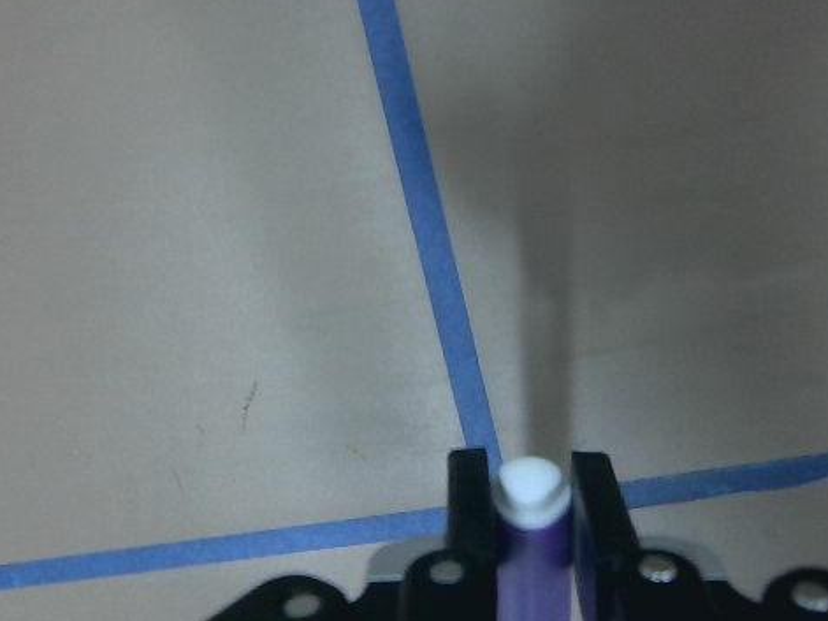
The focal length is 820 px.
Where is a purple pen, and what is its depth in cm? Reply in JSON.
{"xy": [533, 488], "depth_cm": 14.1}
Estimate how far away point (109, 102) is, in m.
0.235
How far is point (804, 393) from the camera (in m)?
0.243
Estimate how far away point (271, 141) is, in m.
0.234
